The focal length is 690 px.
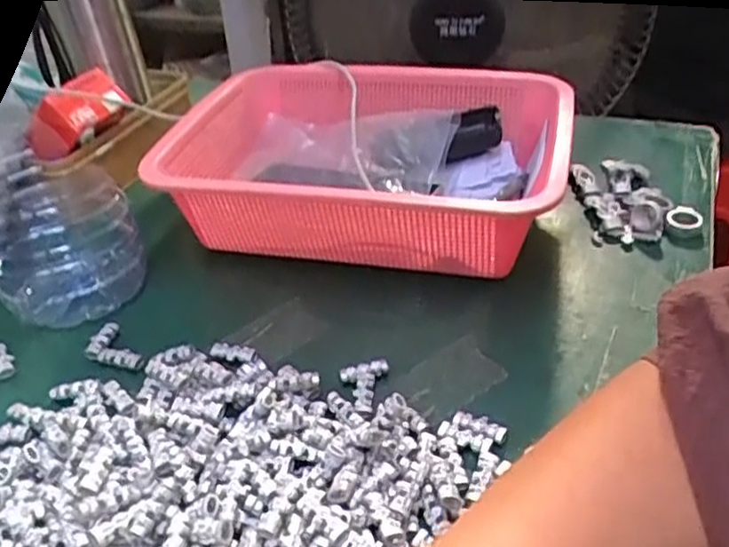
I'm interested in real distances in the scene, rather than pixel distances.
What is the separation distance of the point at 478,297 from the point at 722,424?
0.731 feet

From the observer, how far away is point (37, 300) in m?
0.474

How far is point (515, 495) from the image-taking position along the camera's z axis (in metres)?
0.273

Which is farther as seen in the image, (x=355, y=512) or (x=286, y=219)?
(x=286, y=219)

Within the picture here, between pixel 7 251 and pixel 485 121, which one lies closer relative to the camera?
pixel 7 251

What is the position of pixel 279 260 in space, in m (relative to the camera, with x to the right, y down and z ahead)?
(-0.065, -0.010, 0.525)

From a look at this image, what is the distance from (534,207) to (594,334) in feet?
0.296

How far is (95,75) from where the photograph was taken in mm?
571

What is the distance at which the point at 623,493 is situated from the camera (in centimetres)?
26.8

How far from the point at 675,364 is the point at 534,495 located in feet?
0.263

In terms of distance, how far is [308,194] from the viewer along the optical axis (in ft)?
1.480

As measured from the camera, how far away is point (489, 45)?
61.6cm

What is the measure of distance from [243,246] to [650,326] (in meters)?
0.292

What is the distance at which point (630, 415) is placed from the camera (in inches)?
11.61

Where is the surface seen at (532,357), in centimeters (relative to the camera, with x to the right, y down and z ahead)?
(10.4, 5.2, 42.8)

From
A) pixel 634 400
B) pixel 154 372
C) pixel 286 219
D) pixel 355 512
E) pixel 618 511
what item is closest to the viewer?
pixel 618 511

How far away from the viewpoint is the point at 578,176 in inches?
22.12

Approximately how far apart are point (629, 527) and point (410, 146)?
33.7cm

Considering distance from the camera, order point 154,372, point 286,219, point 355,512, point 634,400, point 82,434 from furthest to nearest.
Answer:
point 286,219
point 154,372
point 82,434
point 355,512
point 634,400

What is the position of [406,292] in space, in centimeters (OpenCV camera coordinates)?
(3.0, 1.4, 49.5)

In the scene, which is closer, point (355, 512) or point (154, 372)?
point (355, 512)

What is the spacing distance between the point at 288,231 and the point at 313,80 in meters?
0.179

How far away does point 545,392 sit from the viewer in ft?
1.341
